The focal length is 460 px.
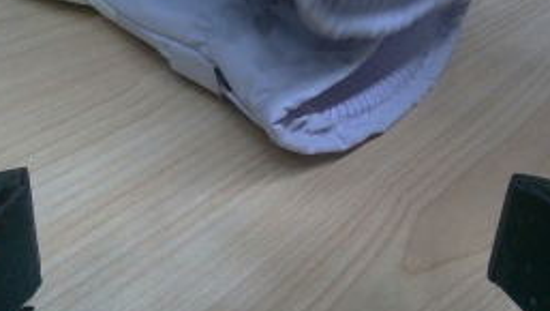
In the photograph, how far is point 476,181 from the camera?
166mm

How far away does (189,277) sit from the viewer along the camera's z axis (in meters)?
0.132

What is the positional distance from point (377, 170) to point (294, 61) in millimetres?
48

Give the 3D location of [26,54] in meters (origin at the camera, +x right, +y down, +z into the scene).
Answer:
(-0.117, -0.048, 0.208)

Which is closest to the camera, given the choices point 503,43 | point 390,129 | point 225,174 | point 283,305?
point 283,305

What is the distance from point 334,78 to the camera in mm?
161

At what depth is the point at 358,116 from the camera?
17.5 centimetres

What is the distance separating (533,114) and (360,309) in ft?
0.377

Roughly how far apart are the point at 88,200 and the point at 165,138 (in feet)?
0.125

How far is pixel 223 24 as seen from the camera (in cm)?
17.7

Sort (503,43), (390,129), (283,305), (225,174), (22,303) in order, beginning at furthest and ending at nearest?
(503,43), (390,129), (225,174), (283,305), (22,303)

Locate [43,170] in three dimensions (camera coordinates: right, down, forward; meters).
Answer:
(-0.083, 0.005, 0.157)

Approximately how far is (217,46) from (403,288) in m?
0.104

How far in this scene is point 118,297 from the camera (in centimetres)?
12.5

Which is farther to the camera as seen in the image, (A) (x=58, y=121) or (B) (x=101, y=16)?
(B) (x=101, y=16)

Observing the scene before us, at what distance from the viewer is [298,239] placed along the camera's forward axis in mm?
145

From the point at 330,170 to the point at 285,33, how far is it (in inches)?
2.06

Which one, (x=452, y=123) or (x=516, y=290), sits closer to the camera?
(x=516, y=290)

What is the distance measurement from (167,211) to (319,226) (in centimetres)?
4.9

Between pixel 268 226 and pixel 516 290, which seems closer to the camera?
pixel 516 290

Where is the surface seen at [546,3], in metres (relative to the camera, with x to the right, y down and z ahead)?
(0.137, -0.077, 0.257)

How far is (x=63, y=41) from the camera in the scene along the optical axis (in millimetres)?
216

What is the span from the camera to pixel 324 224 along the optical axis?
0.149m
